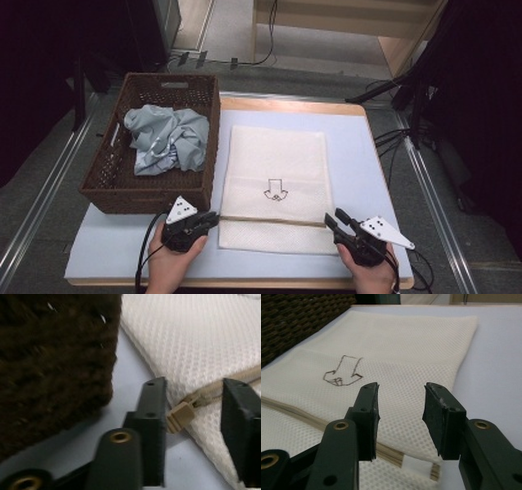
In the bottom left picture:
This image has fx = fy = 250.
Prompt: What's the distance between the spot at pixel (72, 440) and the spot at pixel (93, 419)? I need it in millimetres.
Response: ~14 mm

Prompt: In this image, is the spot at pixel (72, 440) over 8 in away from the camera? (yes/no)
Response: no

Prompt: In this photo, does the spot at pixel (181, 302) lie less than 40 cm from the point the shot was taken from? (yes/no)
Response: yes

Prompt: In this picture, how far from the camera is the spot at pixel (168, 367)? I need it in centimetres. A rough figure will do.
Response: ~13 cm

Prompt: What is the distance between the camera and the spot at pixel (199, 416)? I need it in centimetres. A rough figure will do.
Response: ~11 cm

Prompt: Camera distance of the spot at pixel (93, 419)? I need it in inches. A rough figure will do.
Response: ~5 in

